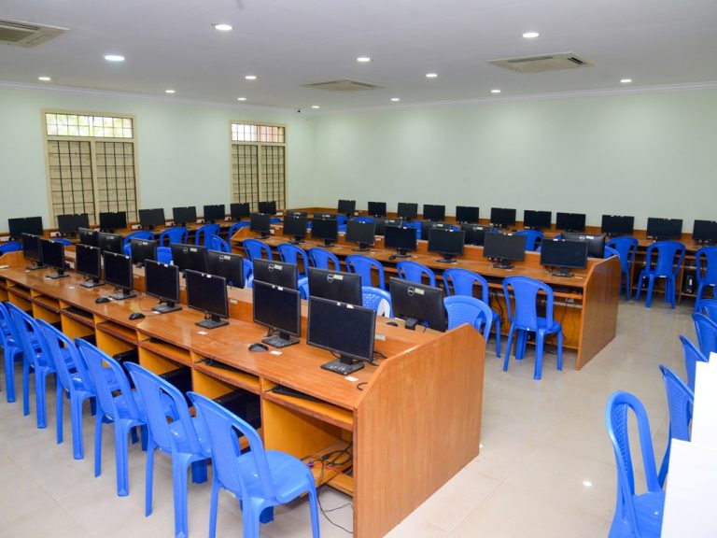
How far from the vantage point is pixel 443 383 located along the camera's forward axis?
9.80 ft

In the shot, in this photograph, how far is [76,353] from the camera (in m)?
3.31

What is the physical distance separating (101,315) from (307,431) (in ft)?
6.61

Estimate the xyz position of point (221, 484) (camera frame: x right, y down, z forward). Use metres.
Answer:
(-0.62, 0.98, 2.50)

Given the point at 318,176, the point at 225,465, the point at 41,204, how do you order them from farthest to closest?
the point at 318,176
the point at 41,204
the point at 225,465

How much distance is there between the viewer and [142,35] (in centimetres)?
498

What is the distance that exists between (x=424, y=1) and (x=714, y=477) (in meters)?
3.43

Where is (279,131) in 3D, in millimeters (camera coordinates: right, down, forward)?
(-1751, -3056, 12203)

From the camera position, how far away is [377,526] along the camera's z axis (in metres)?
2.68

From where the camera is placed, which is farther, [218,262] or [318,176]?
[318,176]

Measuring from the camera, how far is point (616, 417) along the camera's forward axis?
220cm

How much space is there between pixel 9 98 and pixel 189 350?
6.79 m

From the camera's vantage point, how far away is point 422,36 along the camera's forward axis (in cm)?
495

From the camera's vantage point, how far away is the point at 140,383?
2.71 m

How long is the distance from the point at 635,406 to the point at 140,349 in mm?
3119

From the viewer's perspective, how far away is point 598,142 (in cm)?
883

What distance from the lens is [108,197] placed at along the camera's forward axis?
31.1ft

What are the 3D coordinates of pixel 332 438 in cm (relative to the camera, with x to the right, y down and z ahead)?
(-16, 104, 339)

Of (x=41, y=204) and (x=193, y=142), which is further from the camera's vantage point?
(x=193, y=142)

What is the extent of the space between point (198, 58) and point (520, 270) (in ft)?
13.8

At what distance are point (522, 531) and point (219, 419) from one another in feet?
5.43

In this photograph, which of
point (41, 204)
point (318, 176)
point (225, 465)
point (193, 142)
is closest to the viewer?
point (225, 465)

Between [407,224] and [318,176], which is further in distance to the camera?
[318,176]
